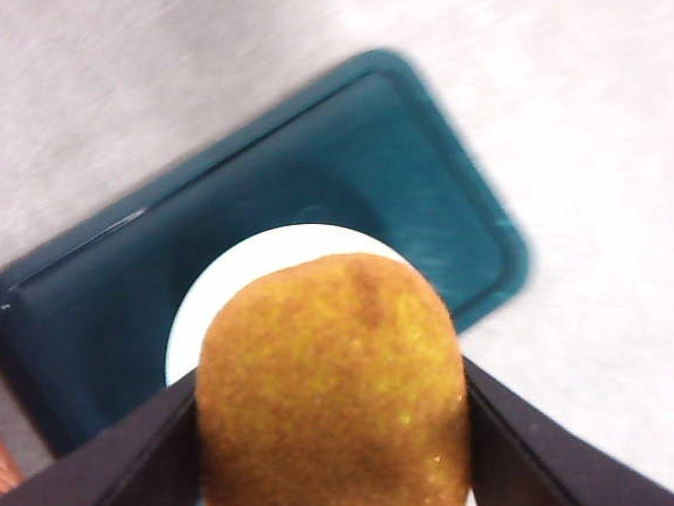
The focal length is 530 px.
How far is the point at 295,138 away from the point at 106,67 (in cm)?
11.1

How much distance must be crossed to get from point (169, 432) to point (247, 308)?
0.025m

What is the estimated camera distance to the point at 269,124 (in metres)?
0.291

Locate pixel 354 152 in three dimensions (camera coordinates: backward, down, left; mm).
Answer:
(-297, -57, -10)

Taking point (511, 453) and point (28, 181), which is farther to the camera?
point (28, 181)

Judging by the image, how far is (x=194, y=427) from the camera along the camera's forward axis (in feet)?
0.339

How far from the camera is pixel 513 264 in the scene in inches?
11.77

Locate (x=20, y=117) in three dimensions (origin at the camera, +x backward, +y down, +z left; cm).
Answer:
(-28.5, -7.3, 17.1)

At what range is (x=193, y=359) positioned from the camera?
237 millimetres

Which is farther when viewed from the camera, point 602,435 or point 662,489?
point 602,435

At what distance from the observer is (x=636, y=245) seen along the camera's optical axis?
313 mm

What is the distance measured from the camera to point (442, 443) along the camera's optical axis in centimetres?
9.2

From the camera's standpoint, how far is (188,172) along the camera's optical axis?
0.286 m

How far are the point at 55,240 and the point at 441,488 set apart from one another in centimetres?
25.3

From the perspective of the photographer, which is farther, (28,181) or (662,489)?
(28,181)

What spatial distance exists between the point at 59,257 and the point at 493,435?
0.252 metres

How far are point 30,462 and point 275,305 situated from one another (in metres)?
0.245

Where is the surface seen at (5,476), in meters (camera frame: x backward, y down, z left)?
(-0.215, 0.091, 0.135)

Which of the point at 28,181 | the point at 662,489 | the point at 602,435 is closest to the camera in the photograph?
the point at 662,489

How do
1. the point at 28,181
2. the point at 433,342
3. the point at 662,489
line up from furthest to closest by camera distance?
the point at 28,181 > the point at 433,342 > the point at 662,489

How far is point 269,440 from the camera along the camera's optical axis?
0.086m

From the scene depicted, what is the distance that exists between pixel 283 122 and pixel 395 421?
0.232m

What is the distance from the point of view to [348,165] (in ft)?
0.972
